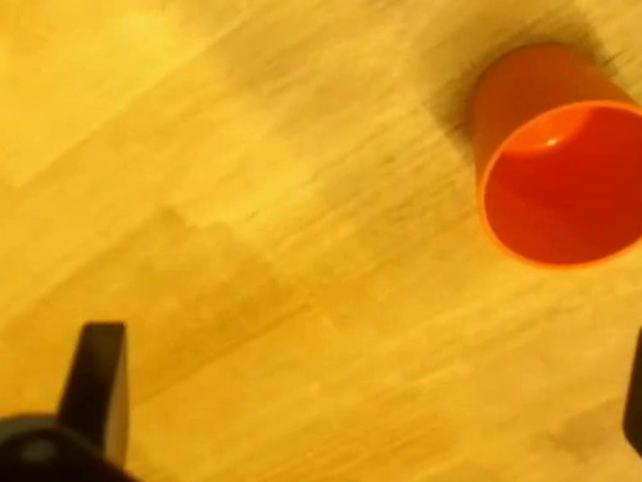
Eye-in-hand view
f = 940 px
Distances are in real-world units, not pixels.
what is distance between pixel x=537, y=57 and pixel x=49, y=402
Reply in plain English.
I'd say 34.2 cm.

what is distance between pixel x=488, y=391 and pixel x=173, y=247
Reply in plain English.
I'd say 20.2 cm.

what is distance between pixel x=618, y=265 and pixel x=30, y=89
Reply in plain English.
I'd say 31.3 cm.

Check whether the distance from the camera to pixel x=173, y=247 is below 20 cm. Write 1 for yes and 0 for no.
0

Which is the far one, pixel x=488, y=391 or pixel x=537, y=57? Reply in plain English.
I'd go with pixel x=488, y=391.

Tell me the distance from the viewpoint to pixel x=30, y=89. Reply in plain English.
The camera is 44.7 cm from pixel x=30, y=89.

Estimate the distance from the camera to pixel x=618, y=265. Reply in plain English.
Pixel x=618, y=265 sits about 51.2 cm away.

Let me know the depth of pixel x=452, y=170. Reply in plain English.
Approximately 48.0 cm.

